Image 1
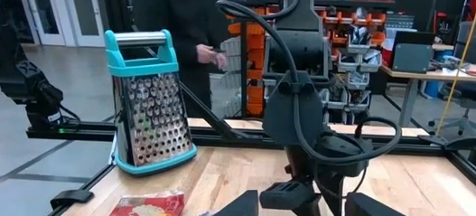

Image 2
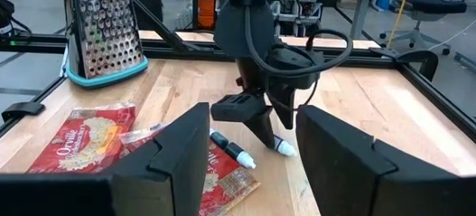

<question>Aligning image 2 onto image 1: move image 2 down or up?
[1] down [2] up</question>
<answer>1</answer>
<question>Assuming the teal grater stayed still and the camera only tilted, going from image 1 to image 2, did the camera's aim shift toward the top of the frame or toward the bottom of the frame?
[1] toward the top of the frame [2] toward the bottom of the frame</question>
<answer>2</answer>
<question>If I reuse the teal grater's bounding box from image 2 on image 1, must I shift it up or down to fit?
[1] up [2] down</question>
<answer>2</answer>
